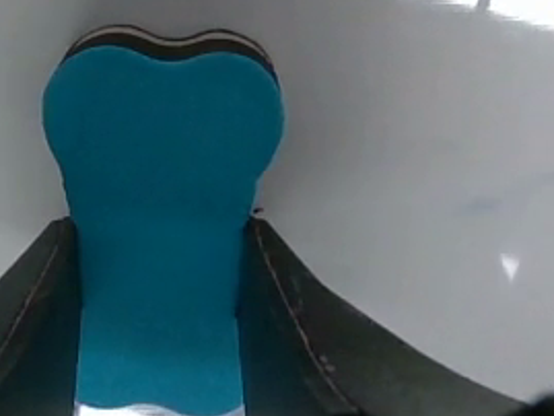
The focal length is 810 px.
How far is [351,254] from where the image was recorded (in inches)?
6.44

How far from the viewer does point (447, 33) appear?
0.15 m

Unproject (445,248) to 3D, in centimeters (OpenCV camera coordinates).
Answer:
(3.2, 0.7, 16.3)

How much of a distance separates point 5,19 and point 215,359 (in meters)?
0.08

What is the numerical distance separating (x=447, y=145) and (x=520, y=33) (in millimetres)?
23

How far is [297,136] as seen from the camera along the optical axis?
0.15m

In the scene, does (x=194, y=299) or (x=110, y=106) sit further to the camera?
(x=194, y=299)

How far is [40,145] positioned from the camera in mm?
155

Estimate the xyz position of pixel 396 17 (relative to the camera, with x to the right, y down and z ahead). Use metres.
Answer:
(0.021, -0.034, 0.145)

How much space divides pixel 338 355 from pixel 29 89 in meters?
0.09

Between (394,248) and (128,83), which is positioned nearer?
(128,83)

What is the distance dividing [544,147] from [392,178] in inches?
1.09

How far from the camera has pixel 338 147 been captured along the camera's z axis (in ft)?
0.51

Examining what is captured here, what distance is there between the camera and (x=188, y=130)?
0.435 feet

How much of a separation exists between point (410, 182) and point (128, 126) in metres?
0.06

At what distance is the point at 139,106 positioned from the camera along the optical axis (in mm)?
129

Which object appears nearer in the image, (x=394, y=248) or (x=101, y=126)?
(x=101, y=126)

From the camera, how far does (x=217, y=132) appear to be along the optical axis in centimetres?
13.3

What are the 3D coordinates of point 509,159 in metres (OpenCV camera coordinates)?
(0.042, -0.009, 0.155)

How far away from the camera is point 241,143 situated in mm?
135

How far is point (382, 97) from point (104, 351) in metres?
0.07
